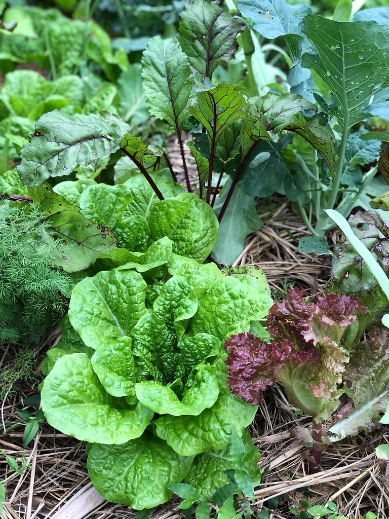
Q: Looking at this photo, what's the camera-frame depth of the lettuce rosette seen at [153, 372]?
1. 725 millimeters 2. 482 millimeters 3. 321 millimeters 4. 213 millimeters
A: 1
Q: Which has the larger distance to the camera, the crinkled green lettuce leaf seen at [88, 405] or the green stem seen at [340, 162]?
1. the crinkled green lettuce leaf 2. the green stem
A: 2
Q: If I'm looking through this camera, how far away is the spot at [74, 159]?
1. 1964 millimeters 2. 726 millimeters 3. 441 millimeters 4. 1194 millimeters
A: 2
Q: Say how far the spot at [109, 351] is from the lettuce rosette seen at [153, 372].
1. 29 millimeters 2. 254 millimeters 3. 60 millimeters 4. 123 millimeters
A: 3
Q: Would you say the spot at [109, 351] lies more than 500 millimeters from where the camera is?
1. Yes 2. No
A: 1
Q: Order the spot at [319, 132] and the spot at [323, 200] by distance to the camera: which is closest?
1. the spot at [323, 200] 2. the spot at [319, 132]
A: 2
